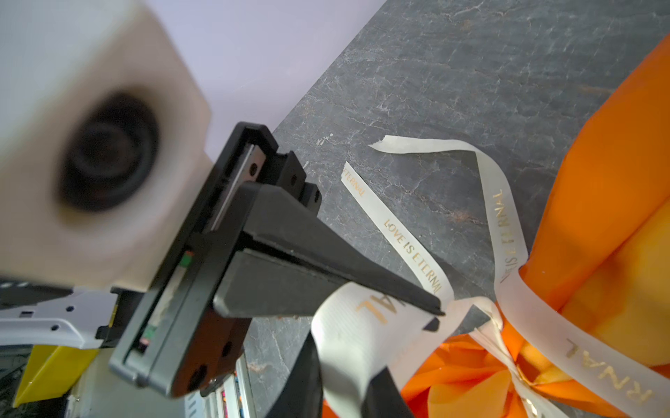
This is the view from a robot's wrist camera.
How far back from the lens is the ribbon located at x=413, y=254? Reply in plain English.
In this image, the depth of the ribbon located at x=413, y=254 is roughly 27 cm.

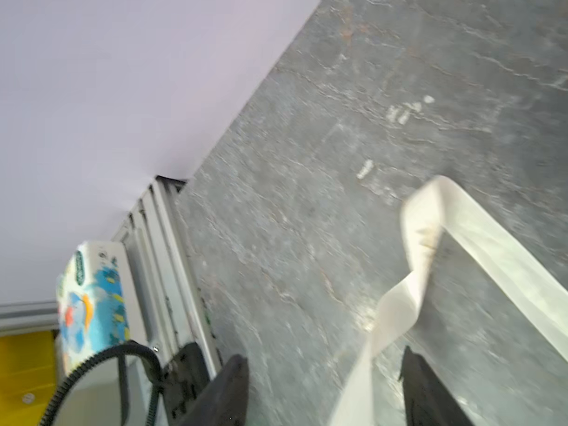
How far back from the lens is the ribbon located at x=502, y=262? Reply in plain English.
In this image, the depth of the ribbon located at x=502, y=262 is roughly 18 cm.

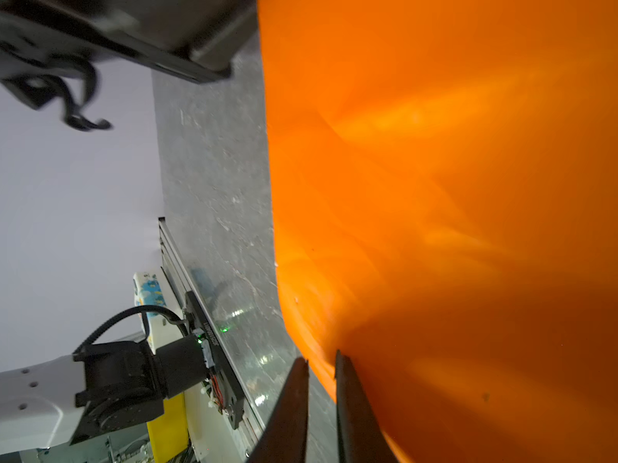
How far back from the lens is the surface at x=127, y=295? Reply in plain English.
In this image, the depth of the surface at x=127, y=295 is roughly 63 cm.

